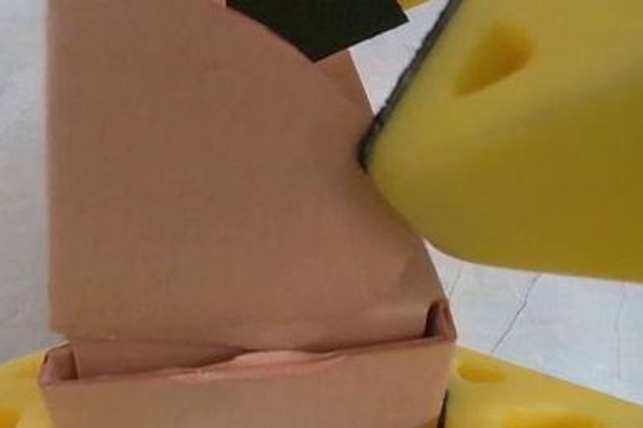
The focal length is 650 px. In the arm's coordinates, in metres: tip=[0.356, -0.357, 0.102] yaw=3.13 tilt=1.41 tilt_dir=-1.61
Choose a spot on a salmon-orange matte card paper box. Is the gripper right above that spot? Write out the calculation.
Salmon-orange matte card paper box: pixel (250, 373)
Spot straight below the gripper: below the picture
Offset right in the picture ≈ -0.007 m
Offset up in the picture ≈ -0.020 m (measured parallel to the ground, though from here the point appears above the landing spot)
Picture right, in the arm's axes = (cos(yaw), sin(yaw)) = (cos(3.13), sin(3.13)) = (-1.000, 0.012)
Picture up, in the arm's axes = (-sin(yaw), cos(yaw)) = (-0.012, -1.000)
Move = offset right × picture right + offset up × picture up = -0.007 × (-1.000, 0.012) + (-0.020) × (-0.012, -1.000) = (0.007, 0.020) m
Goal = tip + move = (0.356, -0.357) + (0.007, 0.020) = (0.363, -0.337) m
Distance to move = √(0.007² + 0.020²) = 0.021 m
Lined up (within 0.02 m)? 0.021 ≥ 0.02, so no
